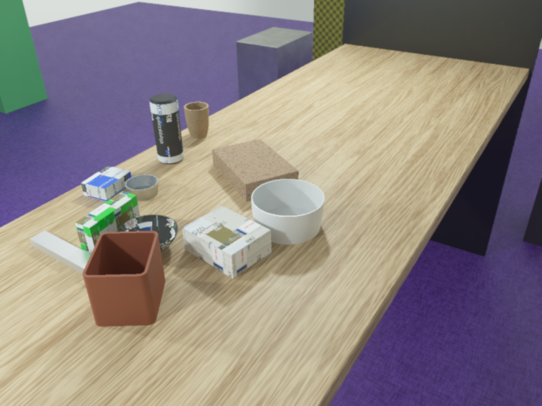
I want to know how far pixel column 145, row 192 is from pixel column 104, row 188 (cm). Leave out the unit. 7.3
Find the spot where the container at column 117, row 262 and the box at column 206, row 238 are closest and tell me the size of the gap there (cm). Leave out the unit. 6.4
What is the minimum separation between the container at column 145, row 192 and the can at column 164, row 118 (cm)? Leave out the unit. 8.7
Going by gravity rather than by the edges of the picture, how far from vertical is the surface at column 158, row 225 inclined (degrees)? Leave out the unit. 42
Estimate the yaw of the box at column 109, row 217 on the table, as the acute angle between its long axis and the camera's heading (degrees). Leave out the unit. 28
